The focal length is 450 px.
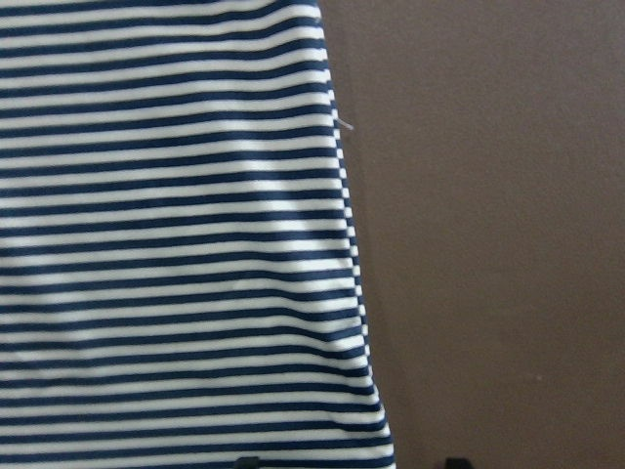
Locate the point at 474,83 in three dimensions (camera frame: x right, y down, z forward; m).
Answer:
(0.052, -0.049, 0.147)

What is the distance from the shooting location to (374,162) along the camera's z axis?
148mm

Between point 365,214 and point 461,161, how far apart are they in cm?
3.6

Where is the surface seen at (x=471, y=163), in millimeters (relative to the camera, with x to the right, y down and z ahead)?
(52, -23, 148)

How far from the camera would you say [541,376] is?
151 mm

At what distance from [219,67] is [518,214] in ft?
0.36

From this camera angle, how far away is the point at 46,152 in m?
0.15

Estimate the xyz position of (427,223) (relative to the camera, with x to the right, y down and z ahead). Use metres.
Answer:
(0.037, -0.003, 0.149)

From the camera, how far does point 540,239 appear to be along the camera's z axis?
150mm

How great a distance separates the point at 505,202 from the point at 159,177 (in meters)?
0.11

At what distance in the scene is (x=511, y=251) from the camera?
5.90 inches

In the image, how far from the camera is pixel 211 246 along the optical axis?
0.485 ft

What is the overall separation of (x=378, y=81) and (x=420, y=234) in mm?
51

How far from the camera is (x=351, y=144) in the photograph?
0.15 m

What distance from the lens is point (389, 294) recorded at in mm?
149

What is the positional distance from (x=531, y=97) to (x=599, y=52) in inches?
1.05

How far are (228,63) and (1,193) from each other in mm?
86

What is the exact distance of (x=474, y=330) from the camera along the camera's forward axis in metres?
0.15
